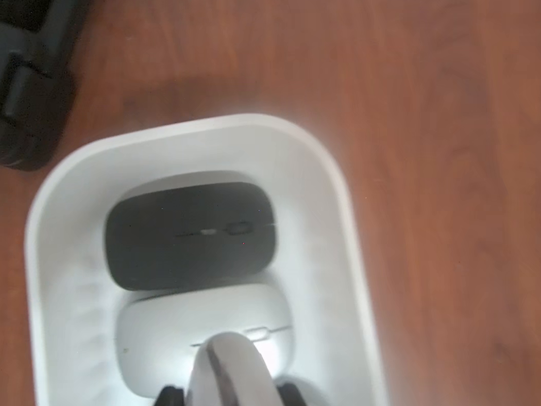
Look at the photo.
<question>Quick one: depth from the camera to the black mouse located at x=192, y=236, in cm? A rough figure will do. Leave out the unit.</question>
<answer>21</answer>
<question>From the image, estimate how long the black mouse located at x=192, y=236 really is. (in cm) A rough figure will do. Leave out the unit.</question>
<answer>11</answer>
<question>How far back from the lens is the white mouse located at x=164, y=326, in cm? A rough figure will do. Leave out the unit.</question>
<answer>21</answer>
